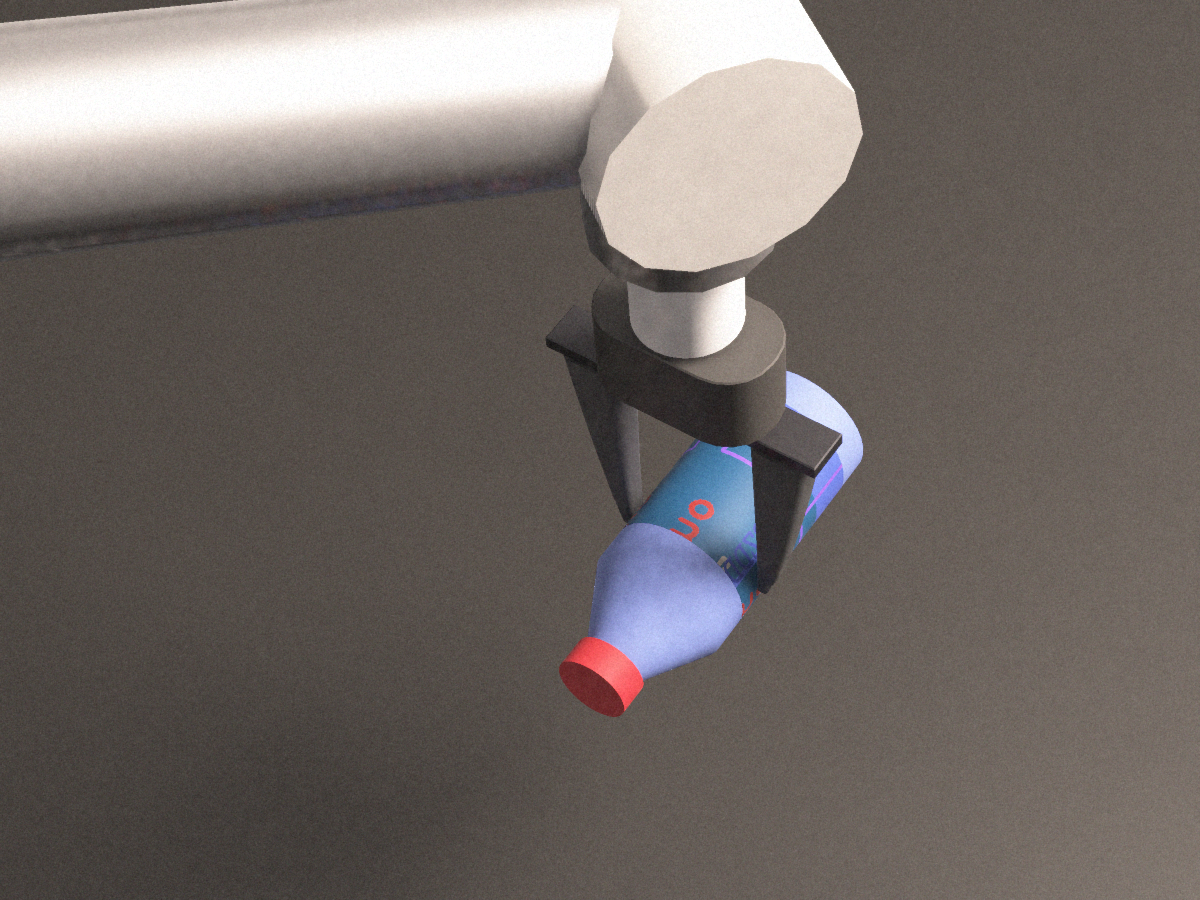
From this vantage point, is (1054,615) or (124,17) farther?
(1054,615)

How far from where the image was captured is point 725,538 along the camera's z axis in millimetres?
1029

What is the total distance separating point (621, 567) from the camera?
40.40 inches

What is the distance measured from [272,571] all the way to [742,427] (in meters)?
0.439

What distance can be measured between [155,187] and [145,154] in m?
0.011

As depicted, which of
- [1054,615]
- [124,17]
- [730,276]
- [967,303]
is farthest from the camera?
[967,303]

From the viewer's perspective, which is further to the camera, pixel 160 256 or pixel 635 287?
pixel 160 256

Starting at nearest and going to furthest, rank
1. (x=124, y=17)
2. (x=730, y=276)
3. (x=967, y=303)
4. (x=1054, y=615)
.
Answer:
(x=124, y=17)
(x=730, y=276)
(x=1054, y=615)
(x=967, y=303)

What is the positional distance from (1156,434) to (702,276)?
57.4 cm

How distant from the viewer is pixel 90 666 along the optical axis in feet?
4.229

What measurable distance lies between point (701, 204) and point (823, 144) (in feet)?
0.136

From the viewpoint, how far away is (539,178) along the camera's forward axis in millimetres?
816

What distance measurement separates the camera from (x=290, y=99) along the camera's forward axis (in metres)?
0.769

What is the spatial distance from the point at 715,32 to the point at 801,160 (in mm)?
55

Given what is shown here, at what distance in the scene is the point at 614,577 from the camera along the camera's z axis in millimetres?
1027

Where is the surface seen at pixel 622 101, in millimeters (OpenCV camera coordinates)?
(7, -103, 797)

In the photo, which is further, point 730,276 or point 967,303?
point 967,303

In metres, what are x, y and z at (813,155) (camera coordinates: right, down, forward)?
(0.066, -0.090, 0.829)

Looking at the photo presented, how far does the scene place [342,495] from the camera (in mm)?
1356

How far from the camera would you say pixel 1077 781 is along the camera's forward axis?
4.124 ft

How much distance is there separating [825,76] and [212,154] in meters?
0.184

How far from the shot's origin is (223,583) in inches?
52.00

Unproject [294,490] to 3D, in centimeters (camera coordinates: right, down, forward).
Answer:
(-15.4, 2.0, 135.8)
